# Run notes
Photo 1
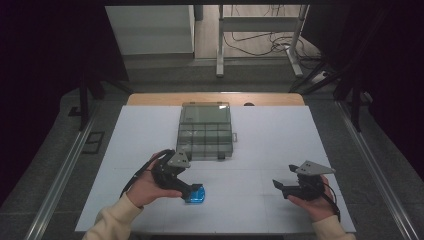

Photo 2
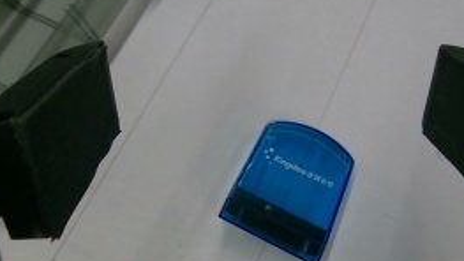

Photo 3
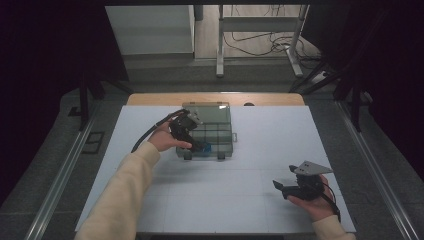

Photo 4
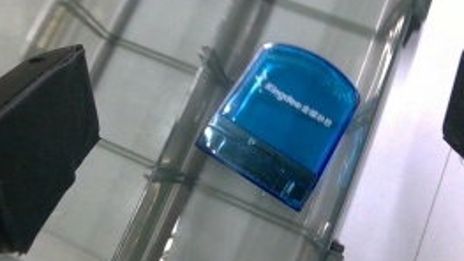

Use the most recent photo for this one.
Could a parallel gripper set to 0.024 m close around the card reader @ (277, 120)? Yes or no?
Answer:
No
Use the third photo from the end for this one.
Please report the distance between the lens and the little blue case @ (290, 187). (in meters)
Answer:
I'd say 0.182 m.
